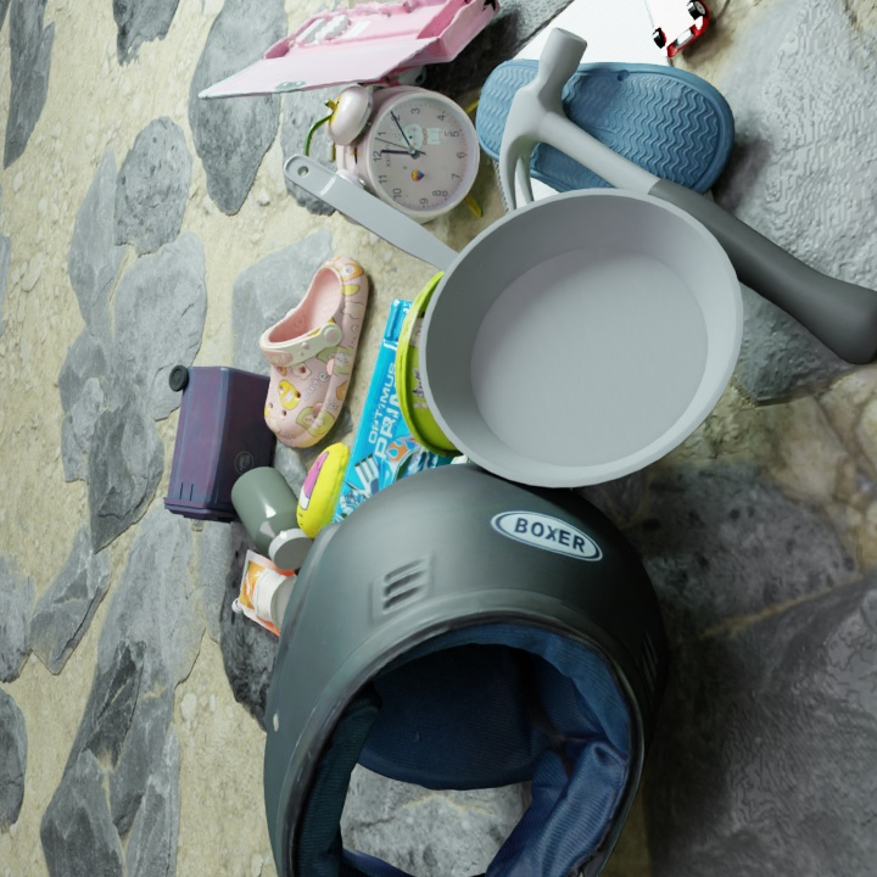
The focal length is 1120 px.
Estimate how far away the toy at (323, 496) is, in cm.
104.9
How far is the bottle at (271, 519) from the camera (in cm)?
111.4
